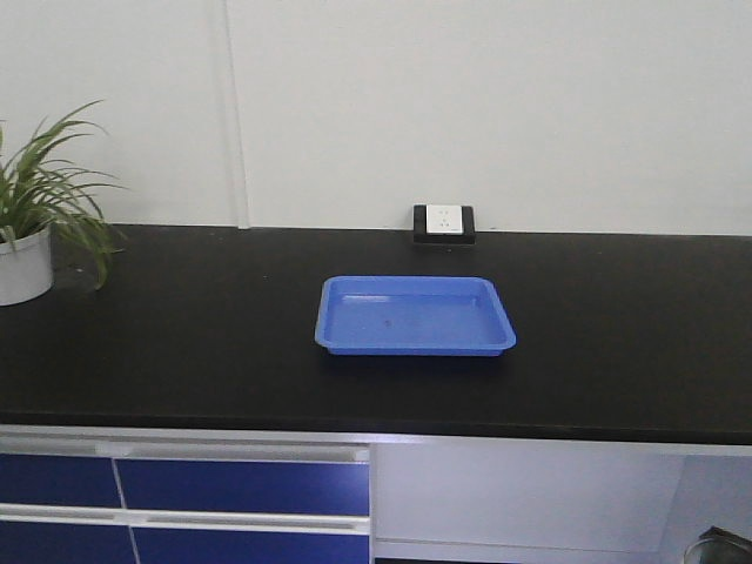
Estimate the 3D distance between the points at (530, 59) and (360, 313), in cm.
72.3
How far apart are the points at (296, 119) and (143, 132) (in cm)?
39.5
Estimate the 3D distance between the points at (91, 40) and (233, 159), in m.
0.413
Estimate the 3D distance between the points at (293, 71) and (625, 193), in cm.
86.5
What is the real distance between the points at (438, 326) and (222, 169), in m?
0.740
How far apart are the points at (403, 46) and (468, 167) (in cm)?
32.0
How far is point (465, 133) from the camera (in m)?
1.383
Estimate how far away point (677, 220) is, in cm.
144.7
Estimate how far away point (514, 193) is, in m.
1.433
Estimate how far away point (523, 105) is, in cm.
135.8
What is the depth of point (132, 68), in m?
1.375
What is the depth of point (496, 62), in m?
1.319
